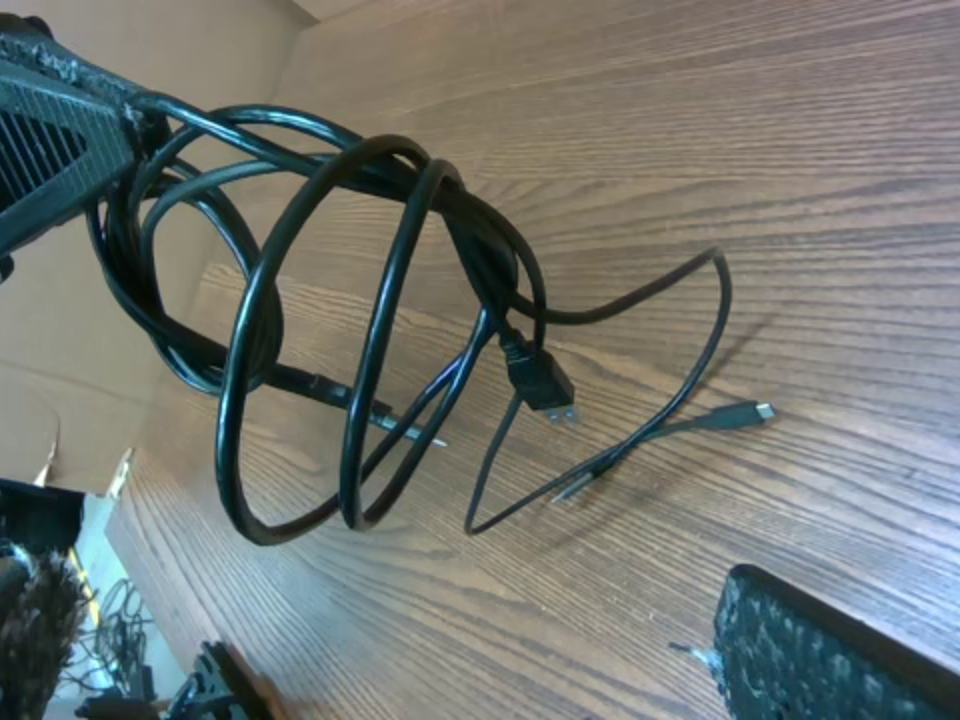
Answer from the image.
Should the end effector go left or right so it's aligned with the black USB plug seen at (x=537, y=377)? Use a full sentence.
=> Aligning the TCP with the black USB plug seen at (x=537, y=377) requires a shift to the right.
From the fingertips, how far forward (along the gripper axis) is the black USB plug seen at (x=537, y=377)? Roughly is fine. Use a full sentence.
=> The approach depth from the fingertips to the black USB plug seen at (x=537, y=377) is about 10 centimeters.
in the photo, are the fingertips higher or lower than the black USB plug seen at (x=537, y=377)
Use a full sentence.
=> The fingertips are lower in the photo.
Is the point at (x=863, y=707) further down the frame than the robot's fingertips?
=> Yes.
